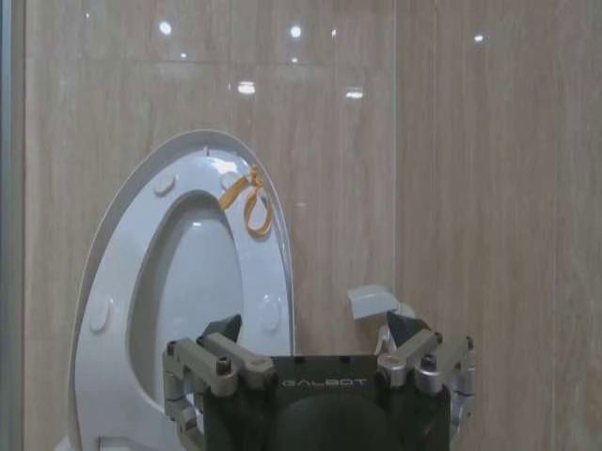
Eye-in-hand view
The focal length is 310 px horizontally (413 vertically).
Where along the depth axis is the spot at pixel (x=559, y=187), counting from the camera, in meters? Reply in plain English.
About 0.314 meters from the camera.
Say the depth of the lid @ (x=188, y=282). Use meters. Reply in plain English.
I'd estimate 0.601 meters.
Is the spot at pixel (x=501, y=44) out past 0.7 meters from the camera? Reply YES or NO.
NO.
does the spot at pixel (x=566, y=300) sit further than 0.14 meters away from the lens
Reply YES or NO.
YES.
